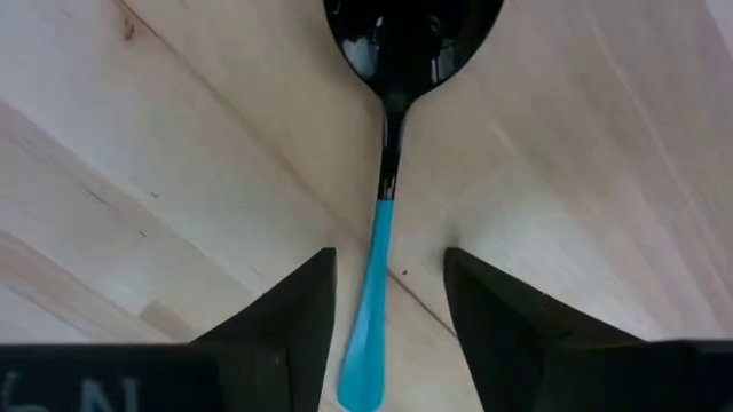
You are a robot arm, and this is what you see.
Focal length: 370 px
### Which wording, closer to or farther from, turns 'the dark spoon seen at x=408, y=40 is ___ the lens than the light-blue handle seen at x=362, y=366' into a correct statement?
closer to

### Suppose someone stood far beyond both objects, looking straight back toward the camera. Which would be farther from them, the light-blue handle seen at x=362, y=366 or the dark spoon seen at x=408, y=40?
the dark spoon

